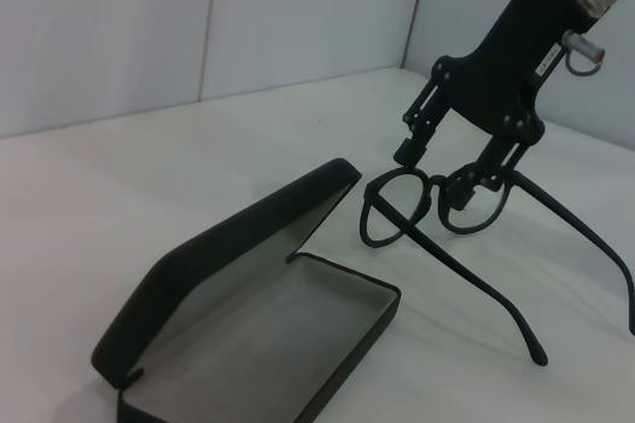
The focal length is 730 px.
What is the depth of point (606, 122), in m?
0.872
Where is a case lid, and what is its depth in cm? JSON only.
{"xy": [315, 192], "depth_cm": 33.3}
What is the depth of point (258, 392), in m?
0.312
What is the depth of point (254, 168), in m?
0.554
